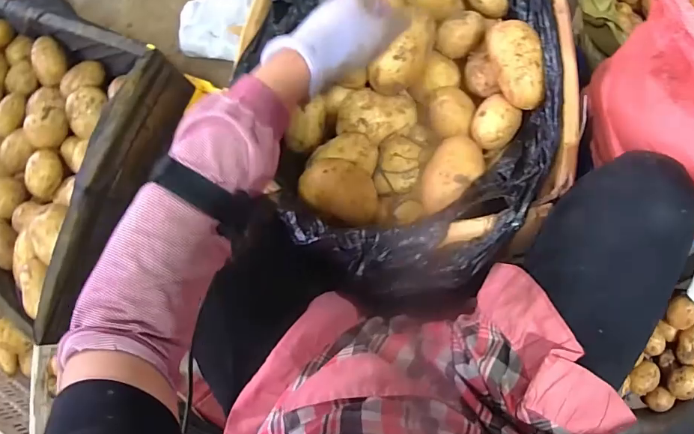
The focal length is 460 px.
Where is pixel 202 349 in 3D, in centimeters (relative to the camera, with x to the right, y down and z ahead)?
(-17.1, 15.4, 50.4)

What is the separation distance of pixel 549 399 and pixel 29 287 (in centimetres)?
59.9

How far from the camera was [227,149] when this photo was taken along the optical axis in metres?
0.314

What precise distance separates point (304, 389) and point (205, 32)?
803 millimetres

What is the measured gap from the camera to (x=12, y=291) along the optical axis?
51.7 cm

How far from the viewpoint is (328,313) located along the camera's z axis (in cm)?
51.9

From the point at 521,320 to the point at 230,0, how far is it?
923 mm

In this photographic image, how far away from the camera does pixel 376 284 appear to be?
527mm

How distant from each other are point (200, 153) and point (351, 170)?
0.248 meters

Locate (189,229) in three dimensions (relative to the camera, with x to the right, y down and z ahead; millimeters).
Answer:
(-107, 10, 298)

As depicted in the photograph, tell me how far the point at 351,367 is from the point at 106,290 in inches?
9.68

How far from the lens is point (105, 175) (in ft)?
1.635

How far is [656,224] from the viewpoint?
0.316 metres

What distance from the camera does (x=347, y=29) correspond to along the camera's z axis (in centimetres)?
33.5

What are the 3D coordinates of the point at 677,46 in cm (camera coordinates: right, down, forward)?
(29.1, -14.9, 31.0)

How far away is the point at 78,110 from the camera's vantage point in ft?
1.957

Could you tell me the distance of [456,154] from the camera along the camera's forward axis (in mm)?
549
